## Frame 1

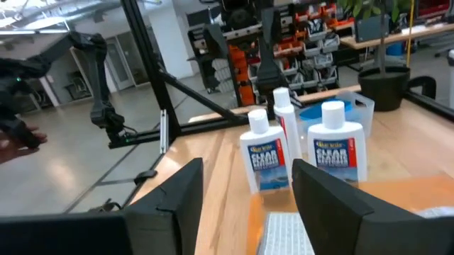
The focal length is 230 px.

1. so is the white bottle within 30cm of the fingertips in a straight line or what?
yes
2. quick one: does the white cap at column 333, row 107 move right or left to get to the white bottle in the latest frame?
left
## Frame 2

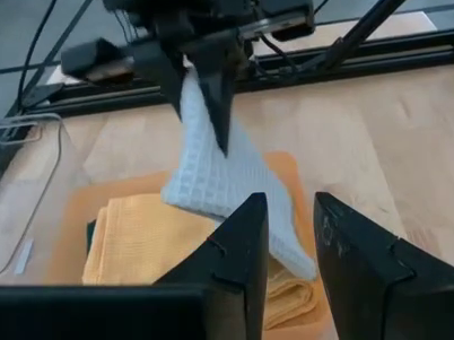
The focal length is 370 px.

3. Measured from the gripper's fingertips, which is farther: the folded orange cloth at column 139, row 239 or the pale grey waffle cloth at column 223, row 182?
the folded orange cloth
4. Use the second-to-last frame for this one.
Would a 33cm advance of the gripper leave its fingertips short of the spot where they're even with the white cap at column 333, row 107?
no
